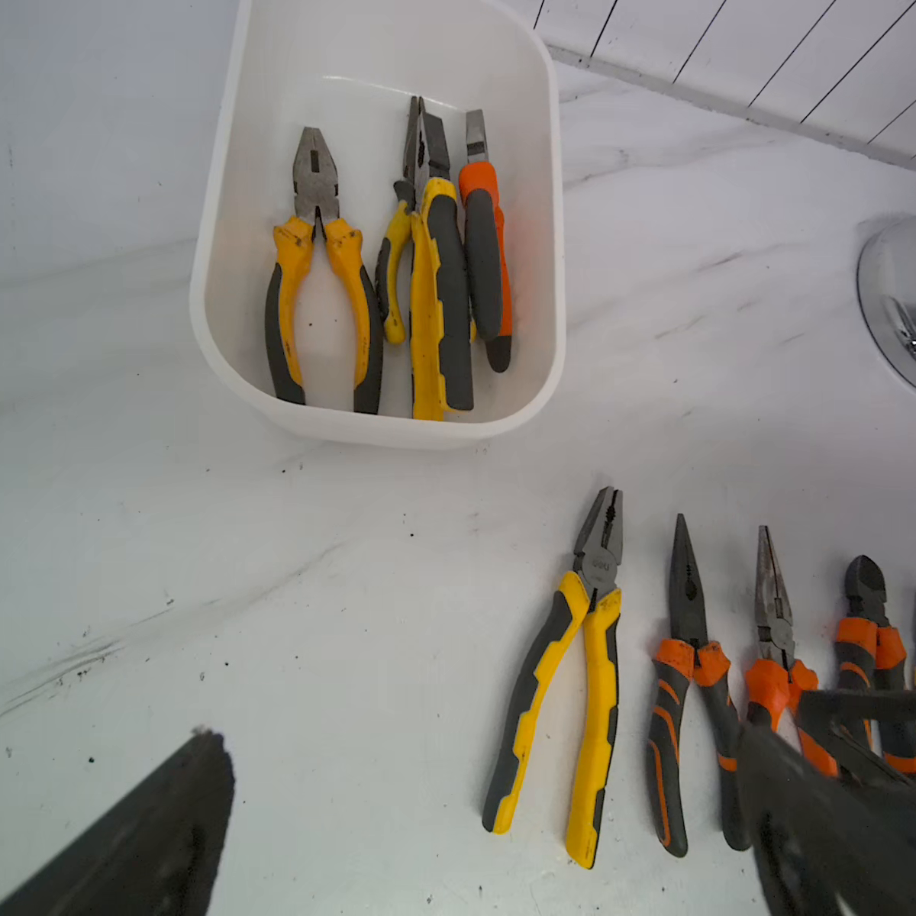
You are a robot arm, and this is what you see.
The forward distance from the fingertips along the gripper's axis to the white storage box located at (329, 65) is 31.9 centimeters.
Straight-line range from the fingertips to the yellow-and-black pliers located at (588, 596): 19.2 centimeters.
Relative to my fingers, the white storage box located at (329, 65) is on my left.
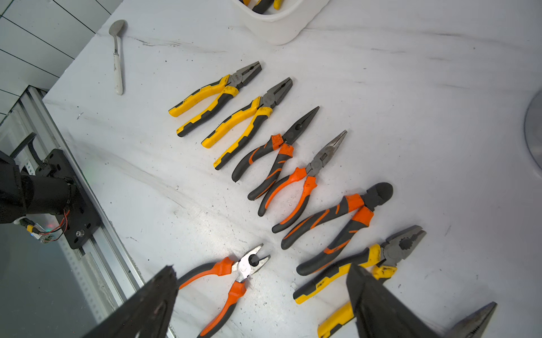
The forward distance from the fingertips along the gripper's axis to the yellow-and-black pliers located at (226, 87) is 27.6 centimeters.
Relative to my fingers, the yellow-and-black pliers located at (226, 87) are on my left.
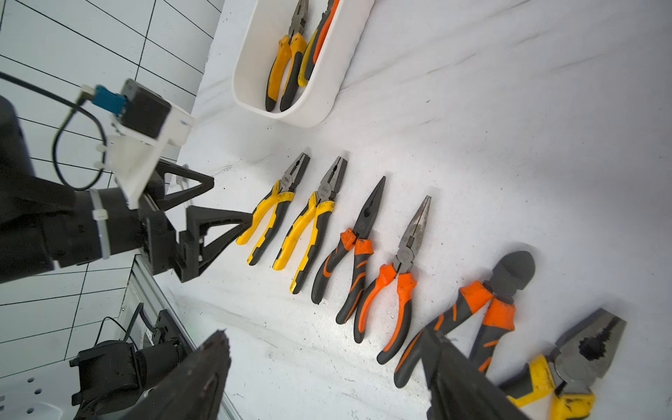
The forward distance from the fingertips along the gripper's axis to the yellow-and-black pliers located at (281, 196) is 24.6 centimeters.
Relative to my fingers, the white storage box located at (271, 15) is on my left.
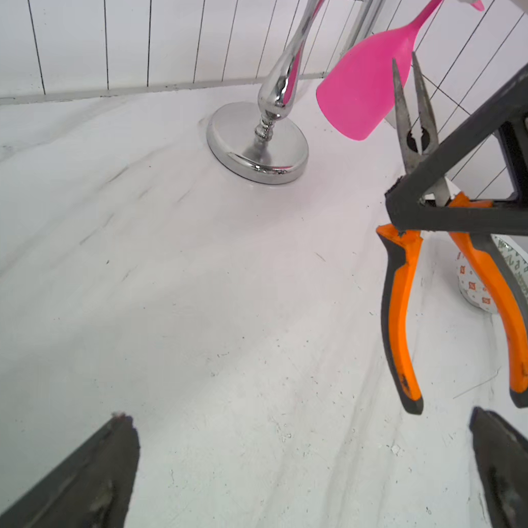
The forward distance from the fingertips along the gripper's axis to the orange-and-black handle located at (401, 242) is 6.9 centimeters.
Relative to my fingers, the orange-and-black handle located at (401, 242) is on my right.
